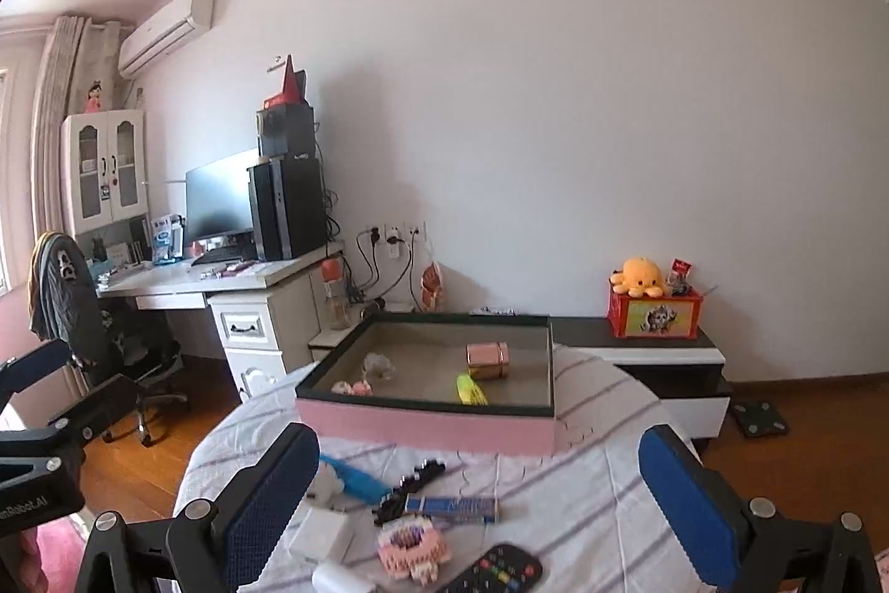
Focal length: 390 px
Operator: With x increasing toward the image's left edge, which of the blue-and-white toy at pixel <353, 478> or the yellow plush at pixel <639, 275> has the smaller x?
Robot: The yellow plush
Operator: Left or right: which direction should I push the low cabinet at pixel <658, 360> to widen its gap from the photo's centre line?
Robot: Right
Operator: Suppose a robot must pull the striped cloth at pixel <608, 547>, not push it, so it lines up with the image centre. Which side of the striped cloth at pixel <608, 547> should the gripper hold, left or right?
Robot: Left
